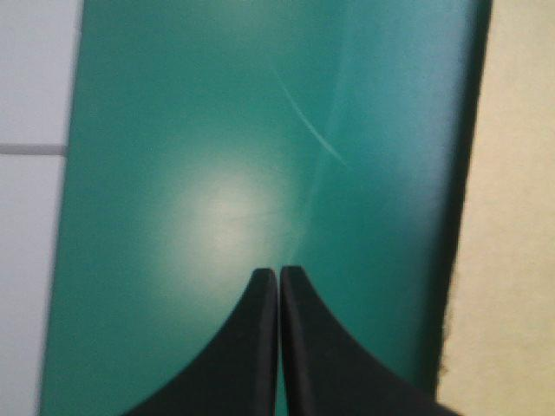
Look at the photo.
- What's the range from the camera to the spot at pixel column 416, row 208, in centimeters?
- Roughly 25.2 cm from the viewpoint.
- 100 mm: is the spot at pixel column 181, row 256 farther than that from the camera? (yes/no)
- yes
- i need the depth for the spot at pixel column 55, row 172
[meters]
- It's 0.322 m away.
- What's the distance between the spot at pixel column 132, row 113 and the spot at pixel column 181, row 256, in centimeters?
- Estimated: 10.8 cm.
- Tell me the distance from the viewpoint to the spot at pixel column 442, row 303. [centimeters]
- About 24.9 cm from the camera.
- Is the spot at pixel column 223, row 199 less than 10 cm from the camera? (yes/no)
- no
